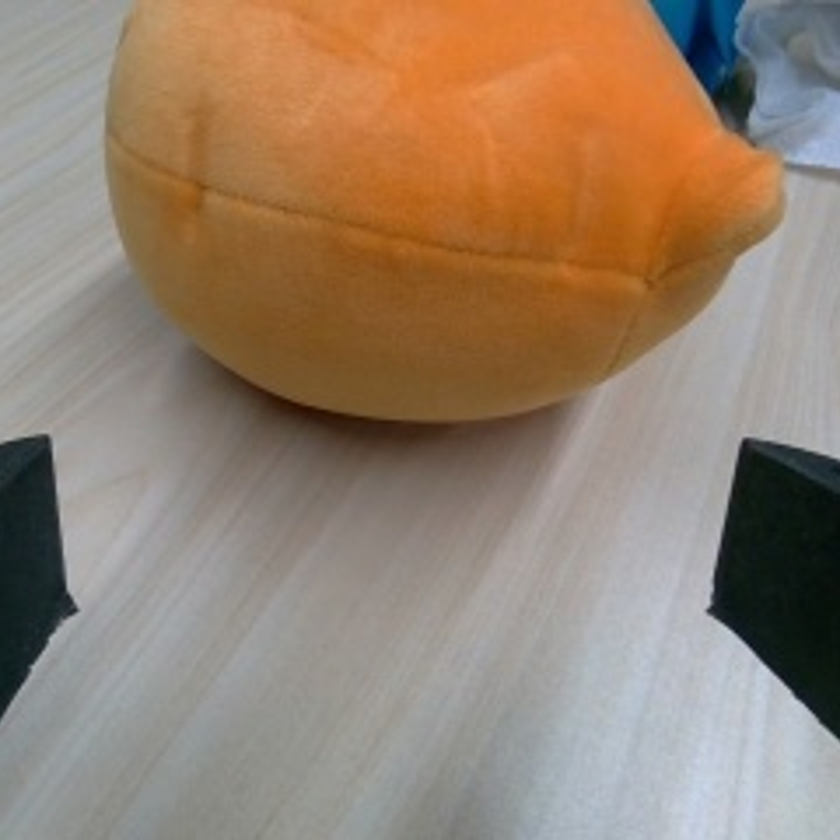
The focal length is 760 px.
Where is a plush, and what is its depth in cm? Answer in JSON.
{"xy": [421, 194], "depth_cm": 13.6}
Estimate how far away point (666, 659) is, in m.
0.170
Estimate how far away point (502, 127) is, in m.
0.136
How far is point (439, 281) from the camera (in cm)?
14.3
